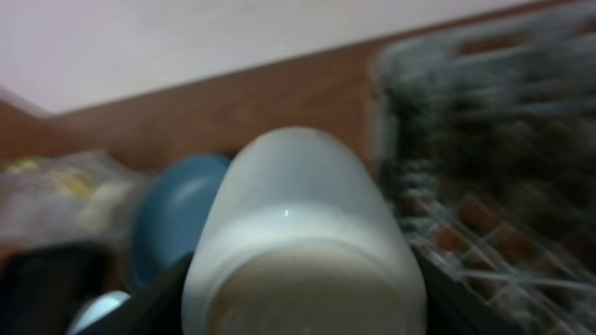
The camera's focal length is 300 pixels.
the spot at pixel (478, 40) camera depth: 30.4cm
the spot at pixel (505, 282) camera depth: 26.0cm
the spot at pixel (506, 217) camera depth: 28.5cm
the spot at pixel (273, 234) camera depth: 6.8cm
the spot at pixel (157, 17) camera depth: 48.4cm
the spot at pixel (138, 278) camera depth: 40.9cm
